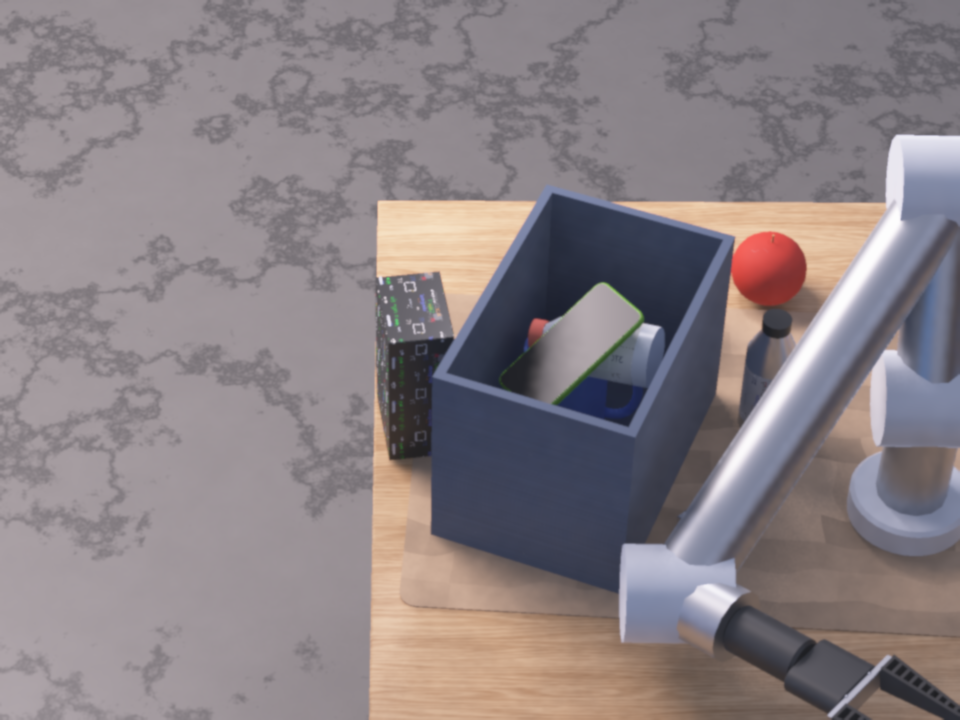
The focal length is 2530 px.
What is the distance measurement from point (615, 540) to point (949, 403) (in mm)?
340

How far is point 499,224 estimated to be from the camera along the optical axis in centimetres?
284.1

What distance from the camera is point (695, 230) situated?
2.505 metres

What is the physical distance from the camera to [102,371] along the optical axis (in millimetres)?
3634

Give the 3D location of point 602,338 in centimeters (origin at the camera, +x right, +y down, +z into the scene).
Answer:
(11.8, -2.1, 244.3)

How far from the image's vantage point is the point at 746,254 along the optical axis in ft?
8.899

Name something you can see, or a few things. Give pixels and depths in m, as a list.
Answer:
- phone (573, 346): 2.451 m

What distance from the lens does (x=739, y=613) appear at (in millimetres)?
2285

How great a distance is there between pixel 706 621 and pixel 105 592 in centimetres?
126.7

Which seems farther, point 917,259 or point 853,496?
point 853,496

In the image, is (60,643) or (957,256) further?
(60,643)

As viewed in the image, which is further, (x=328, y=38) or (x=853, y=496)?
(x=328, y=38)

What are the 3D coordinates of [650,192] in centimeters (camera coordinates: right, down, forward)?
(26.6, -26.1, 394.3)

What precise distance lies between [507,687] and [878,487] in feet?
1.415

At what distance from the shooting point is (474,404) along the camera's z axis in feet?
7.719

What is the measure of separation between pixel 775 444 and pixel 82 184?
1.876 meters

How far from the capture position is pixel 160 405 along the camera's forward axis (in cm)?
358.7

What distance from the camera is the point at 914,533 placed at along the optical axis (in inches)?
97.34
